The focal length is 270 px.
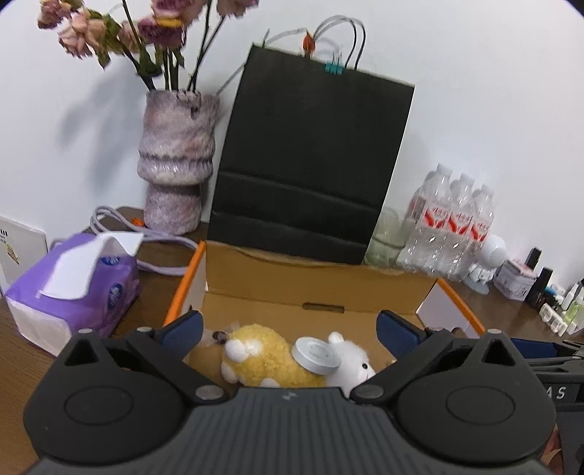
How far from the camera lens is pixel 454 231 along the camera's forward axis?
0.47 meters

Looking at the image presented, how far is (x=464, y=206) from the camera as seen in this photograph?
46.1 centimetres

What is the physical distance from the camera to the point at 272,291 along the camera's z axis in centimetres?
33.3

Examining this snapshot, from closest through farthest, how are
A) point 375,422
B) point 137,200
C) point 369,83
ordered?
1. point 375,422
2. point 369,83
3. point 137,200

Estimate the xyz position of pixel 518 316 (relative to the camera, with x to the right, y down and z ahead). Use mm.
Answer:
(523, 160, 442)

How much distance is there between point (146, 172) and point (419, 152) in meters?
0.49

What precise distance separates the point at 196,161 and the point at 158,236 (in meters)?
0.13

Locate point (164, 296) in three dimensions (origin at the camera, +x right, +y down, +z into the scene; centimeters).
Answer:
(-15.1, 6.2, 30.2)

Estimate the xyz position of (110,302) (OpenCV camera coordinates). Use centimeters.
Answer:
(-16.8, 5.3, 21.2)

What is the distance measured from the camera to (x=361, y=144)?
0.36 meters

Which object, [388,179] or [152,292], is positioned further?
[388,179]

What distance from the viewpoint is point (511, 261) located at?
53.3cm

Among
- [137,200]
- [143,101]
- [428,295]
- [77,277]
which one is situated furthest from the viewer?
[137,200]

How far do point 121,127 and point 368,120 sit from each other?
0.48m

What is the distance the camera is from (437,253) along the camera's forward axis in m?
0.50

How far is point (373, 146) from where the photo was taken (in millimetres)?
359

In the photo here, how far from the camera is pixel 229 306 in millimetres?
315

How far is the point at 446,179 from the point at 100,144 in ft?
2.38

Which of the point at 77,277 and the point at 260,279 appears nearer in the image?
the point at 77,277

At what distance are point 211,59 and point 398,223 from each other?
0.48m

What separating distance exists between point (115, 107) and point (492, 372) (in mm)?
657

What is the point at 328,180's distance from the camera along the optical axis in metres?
0.39
